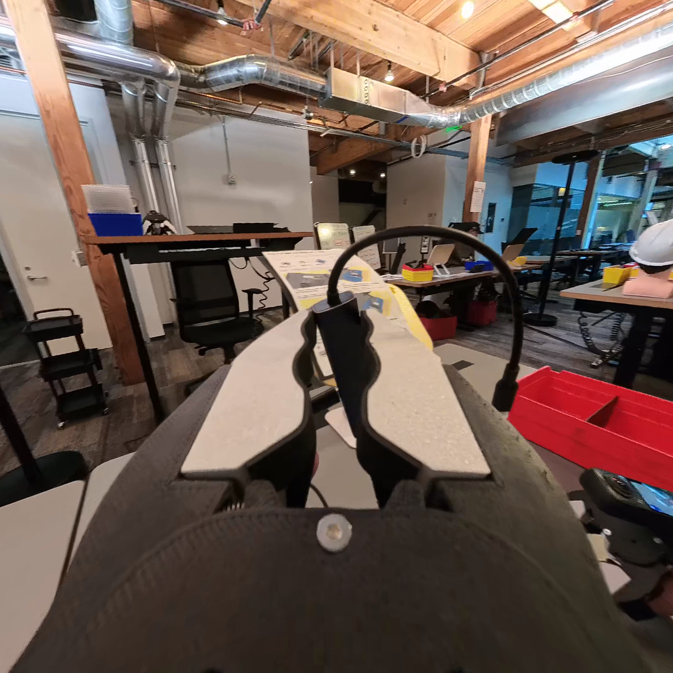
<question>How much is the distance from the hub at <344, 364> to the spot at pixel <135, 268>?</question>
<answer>Somewhere around 4.099 m.</answer>
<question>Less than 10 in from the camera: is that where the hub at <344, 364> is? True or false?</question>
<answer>true</answer>
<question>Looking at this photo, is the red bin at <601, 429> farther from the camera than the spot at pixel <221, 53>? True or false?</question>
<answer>false</answer>
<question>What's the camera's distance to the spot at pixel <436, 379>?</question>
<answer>Roughly 0.086 m.</answer>
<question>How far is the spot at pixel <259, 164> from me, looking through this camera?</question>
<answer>Approximately 4.418 m.</answer>
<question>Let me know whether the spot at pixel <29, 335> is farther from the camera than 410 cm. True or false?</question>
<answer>false</answer>
